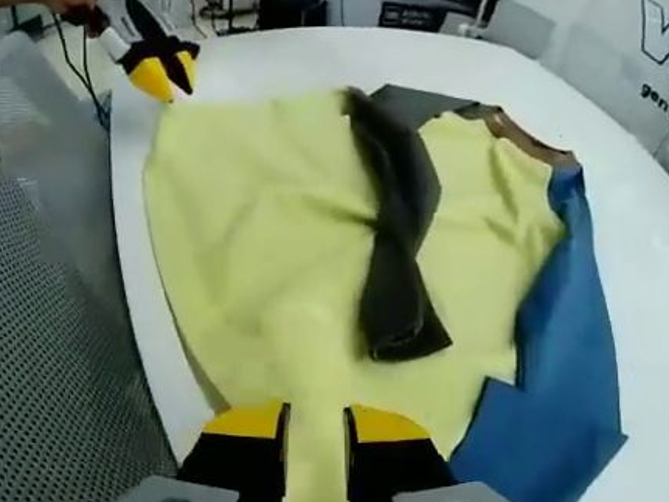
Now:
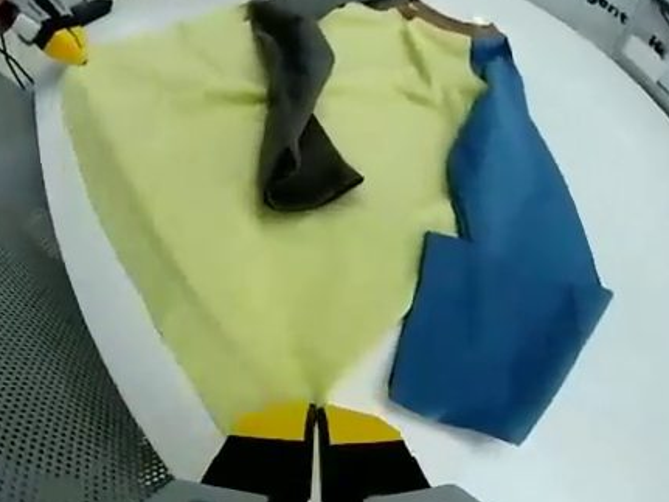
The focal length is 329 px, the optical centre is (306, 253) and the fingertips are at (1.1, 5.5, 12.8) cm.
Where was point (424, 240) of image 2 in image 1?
[484, 384]
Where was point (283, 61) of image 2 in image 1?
[397, 192]
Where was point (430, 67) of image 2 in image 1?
[517, 201]
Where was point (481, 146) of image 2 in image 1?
[553, 300]
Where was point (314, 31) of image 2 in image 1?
[423, 155]
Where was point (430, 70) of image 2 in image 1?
[517, 205]
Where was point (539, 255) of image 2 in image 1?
[575, 399]
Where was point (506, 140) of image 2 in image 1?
[573, 291]
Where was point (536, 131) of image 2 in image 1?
[598, 278]
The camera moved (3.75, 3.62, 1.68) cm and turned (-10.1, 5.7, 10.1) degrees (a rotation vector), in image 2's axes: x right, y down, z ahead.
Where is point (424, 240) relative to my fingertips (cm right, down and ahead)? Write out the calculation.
Same point in image 1: (484, 384)
Lens distortion: too large to triangulate
Depth by eye ≈ 15.7 cm
Right of the camera ≈ 5.9 cm
Down from the camera ≈ -0.7 cm
From the fingertips = (right, down, depth) - fingertips = (5.9, -0.7, 15.7) - (1.1, 5.5, 12.8) = (4.8, -6.2, 2.9) cm
Between the fingers? no
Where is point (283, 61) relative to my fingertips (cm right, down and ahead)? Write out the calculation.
Same point in image 1: (397, 192)
Lens distortion: too large to triangulate
Depth by eye ≈ 20.6 cm
Right of the camera ≈ -1.7 cm
Down from the camera ≈ -13.7 cm
From the fingertips = (right, down, depth) - fingertips = (-1.7, -13.7, 20.6) - (1.1, 5.5, 12.8) = (-2.8, -19.2, 7.8) cm
Between the fingers? no
